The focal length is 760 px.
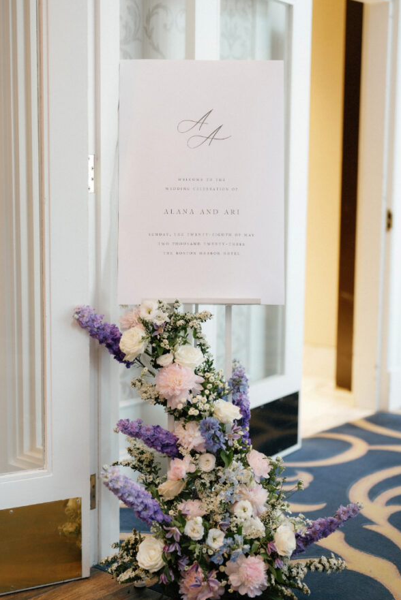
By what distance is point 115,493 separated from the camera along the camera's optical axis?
191 centimetres

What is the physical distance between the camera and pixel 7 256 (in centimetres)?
210

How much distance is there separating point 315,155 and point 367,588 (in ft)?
10.4

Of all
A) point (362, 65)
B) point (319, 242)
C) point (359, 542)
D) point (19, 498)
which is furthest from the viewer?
point (319, 242)

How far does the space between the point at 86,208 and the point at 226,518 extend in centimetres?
93

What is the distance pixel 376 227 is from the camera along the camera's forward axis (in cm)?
400

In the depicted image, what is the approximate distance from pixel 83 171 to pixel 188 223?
0.33m

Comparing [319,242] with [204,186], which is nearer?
[204,186]

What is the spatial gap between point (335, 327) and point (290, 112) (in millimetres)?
1949

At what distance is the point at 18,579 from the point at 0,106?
130cm

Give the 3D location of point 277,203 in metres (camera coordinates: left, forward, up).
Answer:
(-0.21, 2.12, 0.27)

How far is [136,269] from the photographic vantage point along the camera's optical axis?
2.09 metres

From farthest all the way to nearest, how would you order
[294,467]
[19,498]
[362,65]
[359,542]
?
[362,65] → [294,467] → [359,542] → [19,498]

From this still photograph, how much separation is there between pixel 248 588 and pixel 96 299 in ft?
2.94

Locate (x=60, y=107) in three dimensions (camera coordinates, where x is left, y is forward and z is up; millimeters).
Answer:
(380, 2057, 522)

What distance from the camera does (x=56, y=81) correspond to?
80.5 inches

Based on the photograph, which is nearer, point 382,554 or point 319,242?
point 382,554

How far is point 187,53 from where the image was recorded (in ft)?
8.67

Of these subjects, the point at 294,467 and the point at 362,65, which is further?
the point at 362,65

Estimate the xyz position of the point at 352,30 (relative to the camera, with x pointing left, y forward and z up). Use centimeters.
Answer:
(-82, 413, 146)

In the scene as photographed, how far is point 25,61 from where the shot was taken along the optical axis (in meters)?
2.06

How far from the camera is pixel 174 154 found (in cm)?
209

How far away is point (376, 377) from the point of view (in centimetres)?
405
